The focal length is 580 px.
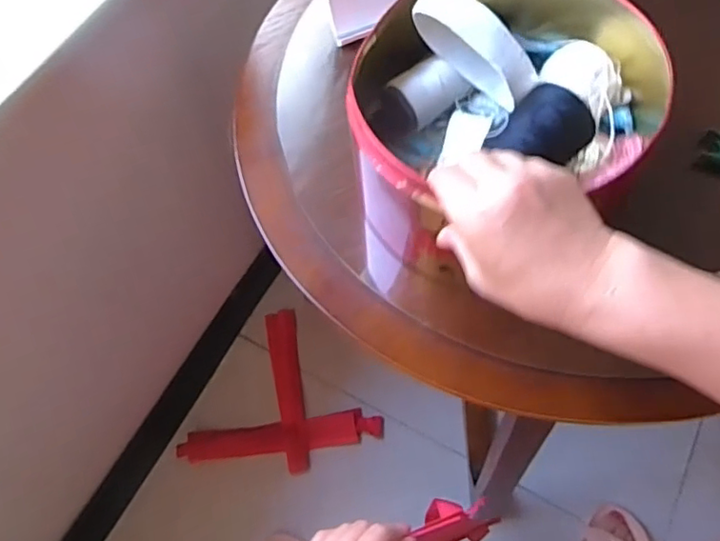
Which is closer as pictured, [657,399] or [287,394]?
[657,399]

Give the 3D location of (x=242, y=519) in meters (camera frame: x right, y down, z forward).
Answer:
(-0.187, 0.395, 0.928)

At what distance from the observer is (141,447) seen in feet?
3.10

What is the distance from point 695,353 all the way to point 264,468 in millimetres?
805

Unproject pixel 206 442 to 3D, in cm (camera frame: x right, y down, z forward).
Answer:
(-25.6, 28.6, 97.4)

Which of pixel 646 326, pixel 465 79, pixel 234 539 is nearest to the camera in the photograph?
pixel 646 326

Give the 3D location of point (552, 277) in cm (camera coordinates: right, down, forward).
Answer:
(9.6, 0.4, 29.1)

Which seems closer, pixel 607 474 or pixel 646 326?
pixel 646 326

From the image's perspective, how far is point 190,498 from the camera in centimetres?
93.5

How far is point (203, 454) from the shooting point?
3.170 ft

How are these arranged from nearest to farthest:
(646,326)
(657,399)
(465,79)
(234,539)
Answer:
(646,326) → (657,399) → (465,79) → (234,539)

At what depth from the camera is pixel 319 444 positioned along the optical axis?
972mm

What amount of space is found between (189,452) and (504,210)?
2.721 feet

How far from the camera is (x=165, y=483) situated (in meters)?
0.95

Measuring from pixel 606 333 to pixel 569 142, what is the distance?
6.57 inches

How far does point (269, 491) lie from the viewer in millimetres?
945

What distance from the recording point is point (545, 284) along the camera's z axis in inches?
11.55

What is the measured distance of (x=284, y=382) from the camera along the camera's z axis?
3.375 feet

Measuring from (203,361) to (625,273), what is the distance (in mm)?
855

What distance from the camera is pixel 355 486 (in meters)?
0.94

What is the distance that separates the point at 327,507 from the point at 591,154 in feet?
2.32

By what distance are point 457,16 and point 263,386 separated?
0.76m

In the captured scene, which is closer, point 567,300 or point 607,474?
point 567,300
